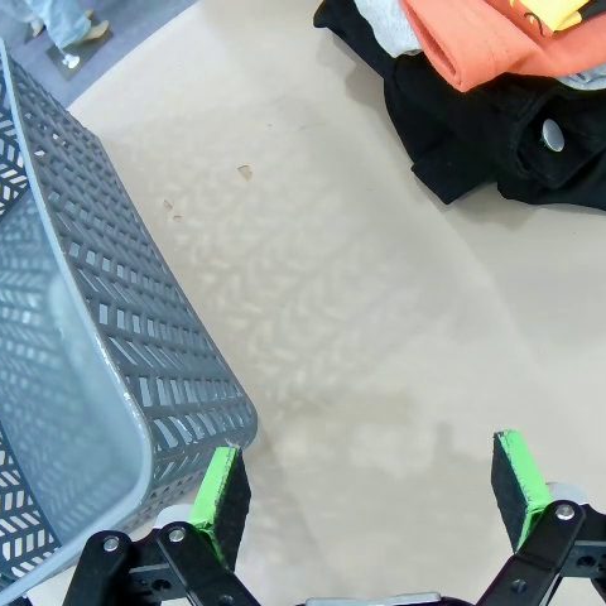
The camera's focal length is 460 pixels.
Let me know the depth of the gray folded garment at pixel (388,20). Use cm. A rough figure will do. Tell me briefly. Along the camera's viewing axis, the gray folded garment at pixel (388,20) is 18 cm out.
